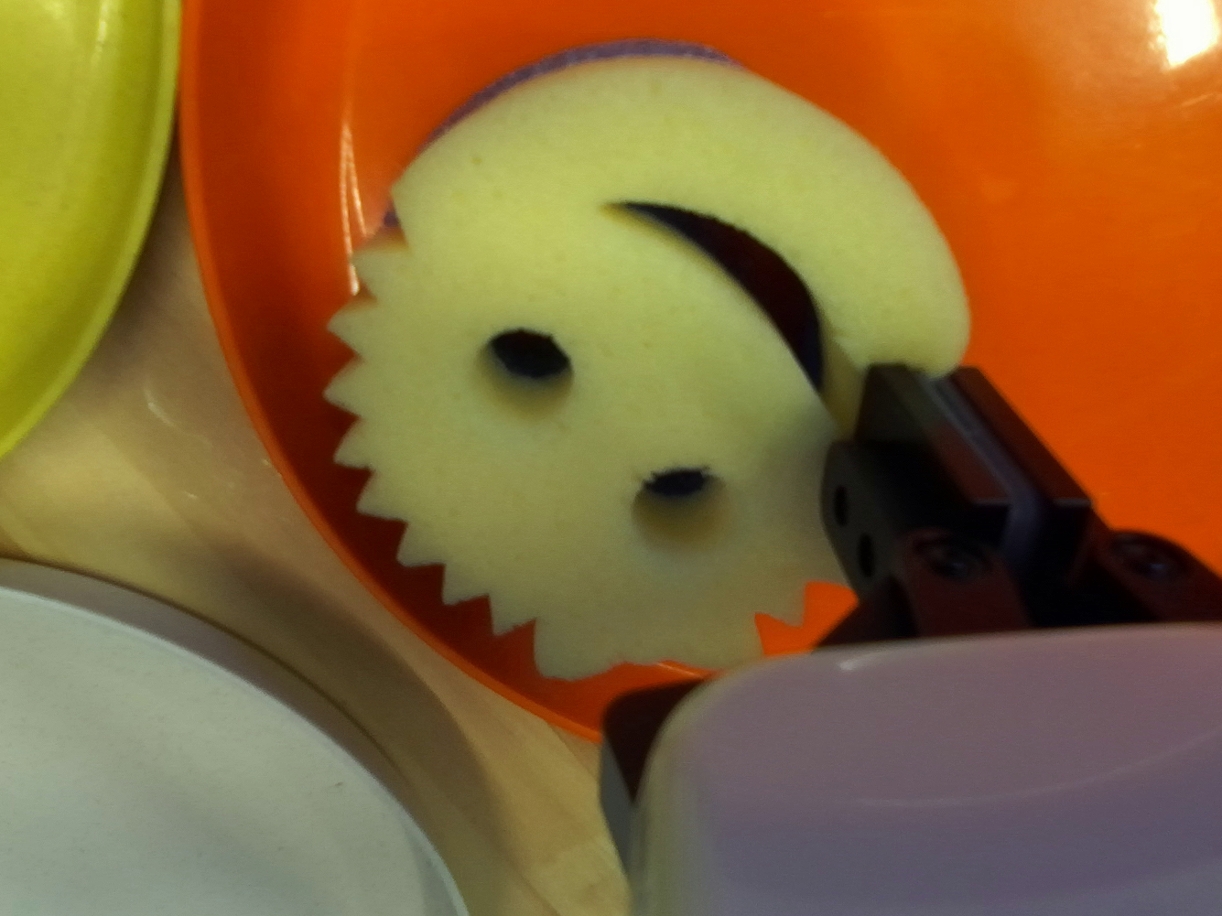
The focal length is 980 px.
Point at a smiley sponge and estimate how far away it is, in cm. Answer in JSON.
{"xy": [594, 430], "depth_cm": 16.3}
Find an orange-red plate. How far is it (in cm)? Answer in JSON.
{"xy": [1125, 87], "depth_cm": 17.1}
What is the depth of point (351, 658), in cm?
23.2
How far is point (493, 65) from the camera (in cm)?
17.1
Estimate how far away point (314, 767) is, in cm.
24.2
